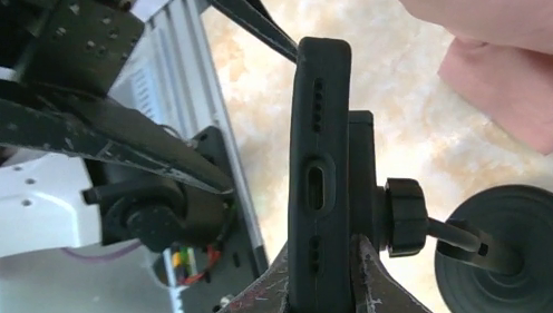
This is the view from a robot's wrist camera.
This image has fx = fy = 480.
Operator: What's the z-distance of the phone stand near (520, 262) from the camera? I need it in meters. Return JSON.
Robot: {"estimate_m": 0.30}
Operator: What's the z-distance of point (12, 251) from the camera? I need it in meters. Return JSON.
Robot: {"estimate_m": 0.38}
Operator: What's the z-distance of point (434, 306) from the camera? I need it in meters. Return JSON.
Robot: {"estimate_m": 0.35}
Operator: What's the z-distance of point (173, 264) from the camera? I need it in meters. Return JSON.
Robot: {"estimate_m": 0.53}
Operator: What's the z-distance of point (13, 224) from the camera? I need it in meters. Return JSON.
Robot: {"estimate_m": 0.37}
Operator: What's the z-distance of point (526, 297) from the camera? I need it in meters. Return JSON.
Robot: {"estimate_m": 0.30}
